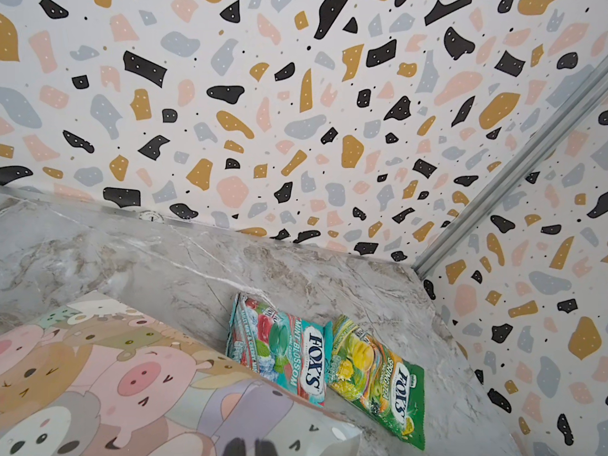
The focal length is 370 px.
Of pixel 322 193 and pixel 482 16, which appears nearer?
pixel 482 16

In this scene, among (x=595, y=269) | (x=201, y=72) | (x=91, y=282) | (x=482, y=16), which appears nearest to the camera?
(x=91, y=282)

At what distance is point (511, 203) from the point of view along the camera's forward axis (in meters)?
0.79

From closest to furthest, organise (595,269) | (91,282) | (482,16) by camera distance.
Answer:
(91,282), (482,16), (595,269)

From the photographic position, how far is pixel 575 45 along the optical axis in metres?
0.64

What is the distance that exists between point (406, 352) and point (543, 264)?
29.6cm

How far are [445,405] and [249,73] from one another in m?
0.56

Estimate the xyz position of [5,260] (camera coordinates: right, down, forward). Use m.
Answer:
(-0.353, 0.035, 0.394)

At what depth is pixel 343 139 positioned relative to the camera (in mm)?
627

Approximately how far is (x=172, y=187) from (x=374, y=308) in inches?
16.04

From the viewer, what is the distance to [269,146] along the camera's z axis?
591 millimetres

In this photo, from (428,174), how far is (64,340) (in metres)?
0.65

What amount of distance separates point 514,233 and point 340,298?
0.37 meters

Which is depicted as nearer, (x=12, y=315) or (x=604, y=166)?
(x=12, y=315)

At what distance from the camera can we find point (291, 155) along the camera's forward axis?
61.5cm

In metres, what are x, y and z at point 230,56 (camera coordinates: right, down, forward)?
(-0.098, -0.205, 0.486)

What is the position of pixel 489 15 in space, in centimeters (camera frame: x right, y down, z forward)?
(24.8, -27.0, 56.8)

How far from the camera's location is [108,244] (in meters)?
0.48

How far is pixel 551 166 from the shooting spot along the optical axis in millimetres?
742

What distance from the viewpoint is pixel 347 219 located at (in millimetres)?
750

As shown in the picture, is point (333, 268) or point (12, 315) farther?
point (333, 268)

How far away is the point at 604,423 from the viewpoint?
2.017 feet

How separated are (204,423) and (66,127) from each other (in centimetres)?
45.4
